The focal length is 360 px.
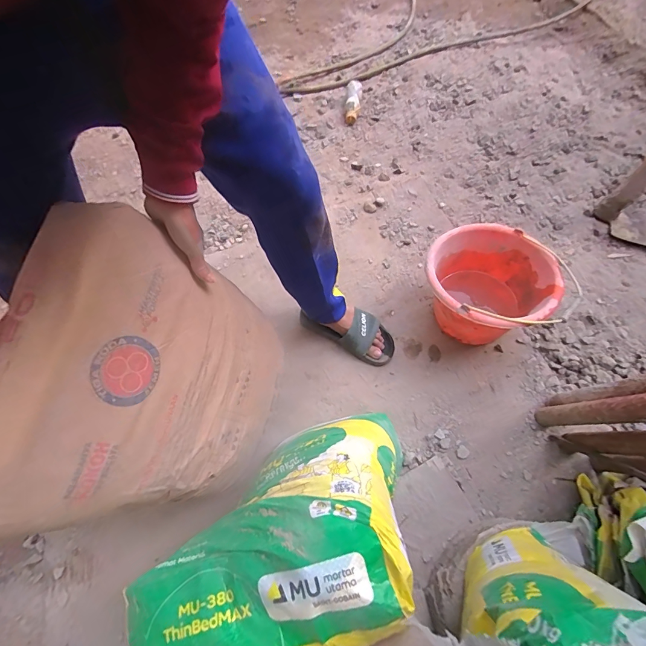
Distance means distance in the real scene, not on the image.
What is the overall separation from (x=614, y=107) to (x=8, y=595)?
232.0 cm

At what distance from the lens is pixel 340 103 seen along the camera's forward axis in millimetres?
1447

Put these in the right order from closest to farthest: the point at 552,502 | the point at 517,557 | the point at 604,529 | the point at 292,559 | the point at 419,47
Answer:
the point at 292,559
the point at 517,557
the point at 604,529
the point at 552,502
the point at 419,47

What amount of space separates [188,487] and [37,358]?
298mm

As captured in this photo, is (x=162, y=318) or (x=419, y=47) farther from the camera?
(x=419, y=47)

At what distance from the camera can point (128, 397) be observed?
0.455m

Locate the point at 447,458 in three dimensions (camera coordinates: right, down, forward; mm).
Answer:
(279, 303, 812)

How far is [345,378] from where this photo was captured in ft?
3.024

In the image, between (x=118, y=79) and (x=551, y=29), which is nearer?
(x=118, y=79)

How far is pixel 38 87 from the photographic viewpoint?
0.440 meters

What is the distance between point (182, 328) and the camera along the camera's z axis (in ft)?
1.726

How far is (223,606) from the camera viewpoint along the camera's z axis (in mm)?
418

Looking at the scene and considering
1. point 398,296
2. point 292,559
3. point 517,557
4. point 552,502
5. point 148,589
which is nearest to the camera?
point 292,559

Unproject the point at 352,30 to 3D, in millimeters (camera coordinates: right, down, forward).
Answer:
(135, -1350, 1675)

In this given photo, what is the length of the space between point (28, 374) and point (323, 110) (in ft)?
4.680

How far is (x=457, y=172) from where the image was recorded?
1.227 meters

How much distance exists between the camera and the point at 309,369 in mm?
935

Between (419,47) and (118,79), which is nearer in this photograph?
(118,79)

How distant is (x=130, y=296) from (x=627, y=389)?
0.771 metres

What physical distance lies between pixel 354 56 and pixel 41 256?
1645mm

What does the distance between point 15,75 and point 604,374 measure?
1.180 m

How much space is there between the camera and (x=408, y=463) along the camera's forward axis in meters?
0.809

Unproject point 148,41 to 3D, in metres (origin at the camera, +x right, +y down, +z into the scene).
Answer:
(-0.173, -0.279, 0.359)
